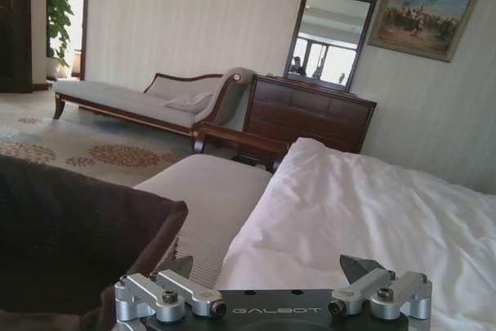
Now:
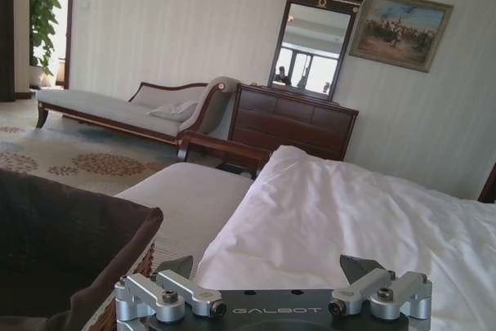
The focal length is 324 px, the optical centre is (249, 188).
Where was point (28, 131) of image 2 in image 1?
[45, 123]
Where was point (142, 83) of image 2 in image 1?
[157, 74]
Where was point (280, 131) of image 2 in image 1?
[296, 122]
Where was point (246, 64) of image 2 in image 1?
[261, 55]
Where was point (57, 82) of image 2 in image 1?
[73, 74]
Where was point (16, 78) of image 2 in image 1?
[34, 69]
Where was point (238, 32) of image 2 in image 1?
[253, 21]
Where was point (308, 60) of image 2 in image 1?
[323, 51]
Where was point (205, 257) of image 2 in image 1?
[230, 253]
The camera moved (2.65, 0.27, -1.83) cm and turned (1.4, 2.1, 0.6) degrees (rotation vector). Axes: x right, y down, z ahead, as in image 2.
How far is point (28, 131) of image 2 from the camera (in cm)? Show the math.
Match in image 1: (45, 123)
Lens distortion: small
Without the rotation = (45, 123) rotated by (-1.4, -2.1, -0.6) degrees = (28, 132)
Shift in y = 132 - 131 = 1 px, too small to triangulate
Depth ~ 301.7 cm
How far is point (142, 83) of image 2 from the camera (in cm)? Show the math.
Match in image 1: (157, 74)
Lens distortion: small
Without the rotation = (157, 74) rotated by (-1.4, -2.1, -0.6) degrees = (144, 83)
Shift in x = 144 - 142 = 2 px, too small to triangulate
Depth ~ 357.6 cm
